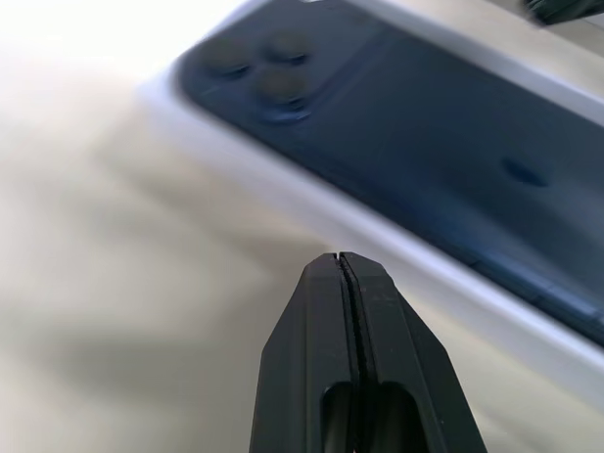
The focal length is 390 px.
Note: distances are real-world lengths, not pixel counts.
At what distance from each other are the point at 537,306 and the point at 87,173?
0.459 ft

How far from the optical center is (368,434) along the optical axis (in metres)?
0.062

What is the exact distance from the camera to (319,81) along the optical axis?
11.8 cm

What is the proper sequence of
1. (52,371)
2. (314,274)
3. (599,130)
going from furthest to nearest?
1. (599,130)
2. (52,371)
3. (314,274)

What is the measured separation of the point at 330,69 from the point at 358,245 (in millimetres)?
59

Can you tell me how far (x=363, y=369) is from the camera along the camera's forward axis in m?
0.060

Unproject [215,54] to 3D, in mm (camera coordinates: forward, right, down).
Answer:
(120, -27, -54)

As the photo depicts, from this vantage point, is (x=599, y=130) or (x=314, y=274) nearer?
(x=314, y=274)

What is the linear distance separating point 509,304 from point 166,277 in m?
0.093

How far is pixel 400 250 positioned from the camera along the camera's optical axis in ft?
0.313

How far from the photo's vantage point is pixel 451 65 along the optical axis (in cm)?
13.8

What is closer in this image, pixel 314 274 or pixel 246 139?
pixel 314 274

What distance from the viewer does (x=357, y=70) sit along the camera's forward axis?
125 mm

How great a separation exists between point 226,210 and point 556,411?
0.110 metres

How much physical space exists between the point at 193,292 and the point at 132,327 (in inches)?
0.75

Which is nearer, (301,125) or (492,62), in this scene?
(301,125)

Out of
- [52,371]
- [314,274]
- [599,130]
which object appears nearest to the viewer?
[314,274]

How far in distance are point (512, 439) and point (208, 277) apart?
0.311ft

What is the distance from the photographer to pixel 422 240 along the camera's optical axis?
95 mm

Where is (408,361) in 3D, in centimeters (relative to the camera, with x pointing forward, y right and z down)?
(6.1, 1.7, 2.1)

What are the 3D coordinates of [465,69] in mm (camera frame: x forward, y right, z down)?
(138, 59, -57)

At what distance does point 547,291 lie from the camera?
0.302 ft

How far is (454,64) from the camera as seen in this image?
0.139 meters
